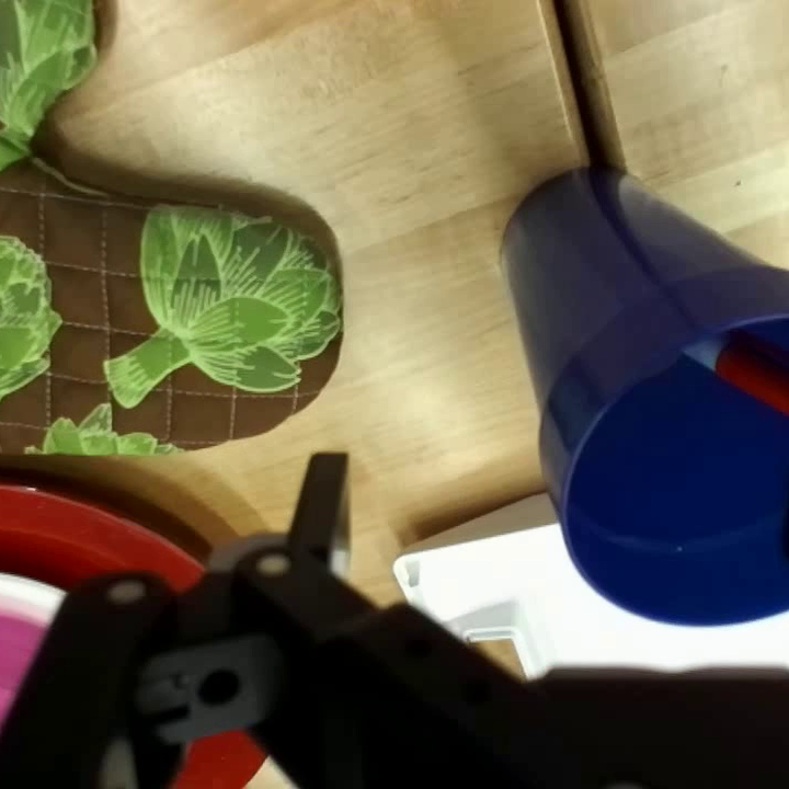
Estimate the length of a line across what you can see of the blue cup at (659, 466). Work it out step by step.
True size ~ 8.7 cm
Opposite edges: (593, 586), (770, 266)
Apparent size = sqrt((770 - 593)**2 + (586 - 266)**2) = 366 px
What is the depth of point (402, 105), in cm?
27.8
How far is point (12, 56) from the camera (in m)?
0.238
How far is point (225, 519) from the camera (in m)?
0.364
